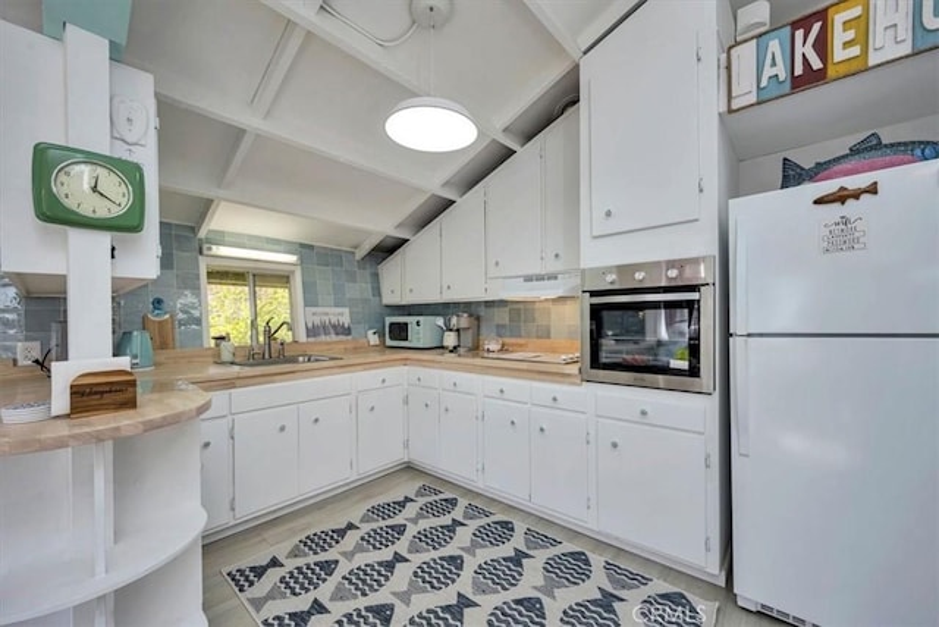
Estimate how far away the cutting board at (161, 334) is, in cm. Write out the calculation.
Edge pixels: (165, 313), (165, 350)
Physical size: about 24.4 cm
Size in the image = 350 - 313 = 37 px
Focal length: about 390 px
Distance from the camera = focal length * physical size / size in the image = 390 * 24.4 / 37 = 257.2 cm
